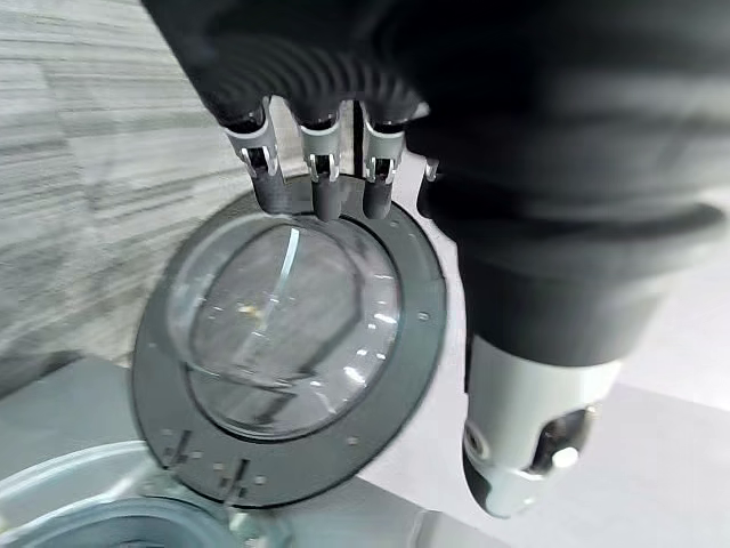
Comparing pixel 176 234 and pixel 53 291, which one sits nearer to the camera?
pixel 53 291

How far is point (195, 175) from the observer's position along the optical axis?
2.585 feet

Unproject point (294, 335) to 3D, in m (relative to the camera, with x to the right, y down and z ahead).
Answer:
(-0.097, 0.053, 0.455)

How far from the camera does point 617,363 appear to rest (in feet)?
0.241

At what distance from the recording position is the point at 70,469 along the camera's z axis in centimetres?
43.8

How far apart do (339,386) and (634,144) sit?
0.398 metres

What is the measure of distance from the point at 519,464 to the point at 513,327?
1.78 inches

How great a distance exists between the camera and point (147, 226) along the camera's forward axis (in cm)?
71.5

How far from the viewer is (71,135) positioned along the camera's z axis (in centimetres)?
56.9

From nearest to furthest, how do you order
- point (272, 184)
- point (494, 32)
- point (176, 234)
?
point (494, 32) < point (272, 184) < point (176, 234)

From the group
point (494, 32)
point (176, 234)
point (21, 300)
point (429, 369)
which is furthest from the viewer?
point (176, 234)

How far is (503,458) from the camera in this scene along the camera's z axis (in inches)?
3.76

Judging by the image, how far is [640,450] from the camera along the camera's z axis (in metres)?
0.962

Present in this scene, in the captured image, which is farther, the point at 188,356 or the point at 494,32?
the point at 188,356

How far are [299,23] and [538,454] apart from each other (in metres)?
0.107

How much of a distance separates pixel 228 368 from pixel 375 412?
203 mm

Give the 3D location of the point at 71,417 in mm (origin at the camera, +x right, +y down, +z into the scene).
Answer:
(-416, 172, 498)

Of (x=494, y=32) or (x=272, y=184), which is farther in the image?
(x=272, y=184)

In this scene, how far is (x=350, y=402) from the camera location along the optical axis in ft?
1.328

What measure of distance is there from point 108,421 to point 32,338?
0.226 m

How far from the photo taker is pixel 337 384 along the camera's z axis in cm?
42.0

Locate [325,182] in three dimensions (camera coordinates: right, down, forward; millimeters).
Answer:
(-24, -59, 190)

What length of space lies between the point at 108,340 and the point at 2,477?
0.312m
